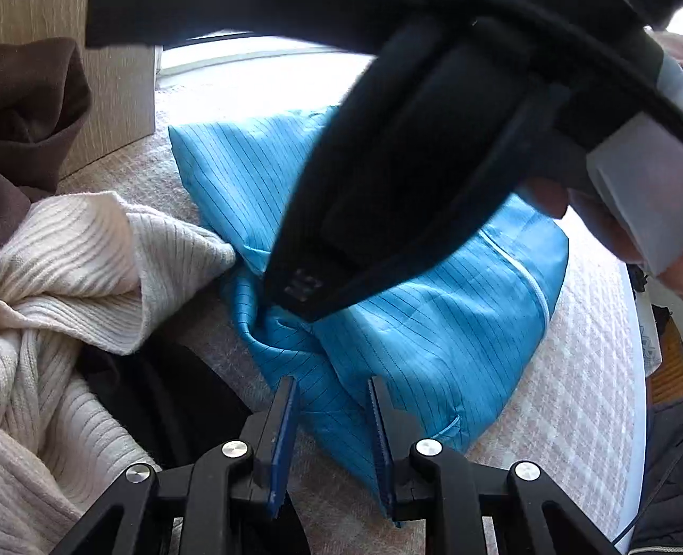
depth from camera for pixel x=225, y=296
It's 6 in away.

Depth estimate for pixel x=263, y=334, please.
Somewhere near 5 in.

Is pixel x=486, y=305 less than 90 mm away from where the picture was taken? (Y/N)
N.

